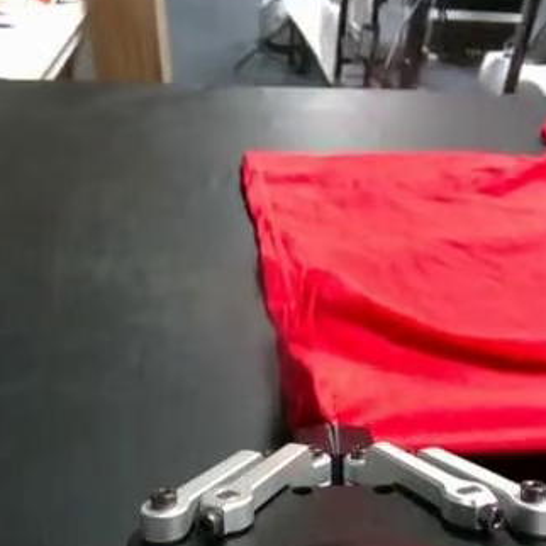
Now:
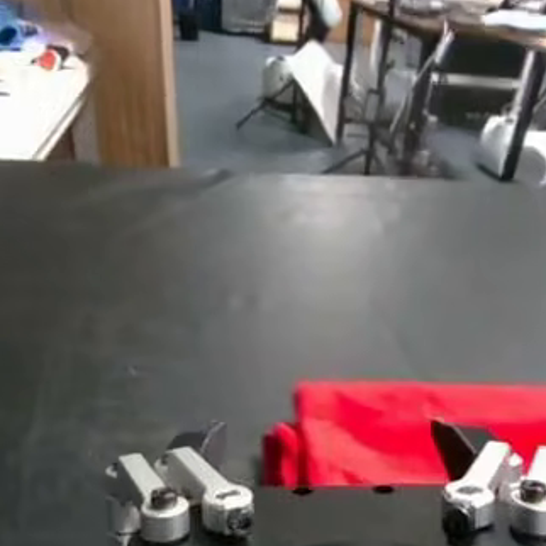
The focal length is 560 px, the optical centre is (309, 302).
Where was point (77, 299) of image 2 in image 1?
[87, 179]
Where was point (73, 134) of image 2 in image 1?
[73, 66]
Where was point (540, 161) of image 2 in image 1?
[537, 96]
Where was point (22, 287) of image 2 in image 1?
[42, 172]
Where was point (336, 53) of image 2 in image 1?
out of view
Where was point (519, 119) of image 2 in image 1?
[516, 51]
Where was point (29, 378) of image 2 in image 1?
[54, 231]
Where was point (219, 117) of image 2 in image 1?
[216, 61]
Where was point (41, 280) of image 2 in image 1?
[57, 167]
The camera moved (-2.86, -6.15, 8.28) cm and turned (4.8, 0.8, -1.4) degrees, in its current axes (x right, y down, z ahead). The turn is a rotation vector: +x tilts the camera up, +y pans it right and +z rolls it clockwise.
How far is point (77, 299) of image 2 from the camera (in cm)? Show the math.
Same point in image 1: (87, 179)
Lens distortion: small
Without the rotation = (87, 179) rotated by (-4.8, -0.8, 1.4) degrees = (84, 221)
Shift in y = 221 − 299 = -78 px
Pixels from centre = 221 − 302 = -81 px
Depth = (focal length × move down − pixels from centre × move ahead) / shift = (560 × (-6.15) − (-81) × 8.28) / (-78) = (-3444 − (-670.68)) / (-78) = -2773.32 / (-78) = 35.6 cm
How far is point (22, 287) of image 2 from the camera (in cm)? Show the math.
Same point in image 1: (42, 172)
Lens distortion: small
Without the rotation = (42, 172) rotated by (-4.8, -0.8, 1.4) degrees = (39, 213)
Shift in y = 213 − 287 = -74 px
Pixels from centre = 213 − 302 = -89 px
Depth = (focal length × move down − pixels from centre × move ahead) / shift = (560 × (-6.15) − (-89) × 8.28) / (-74) = (-3444 − (-736.92)) / (-74) = -2707.08 / (-74) = 36.6 cm
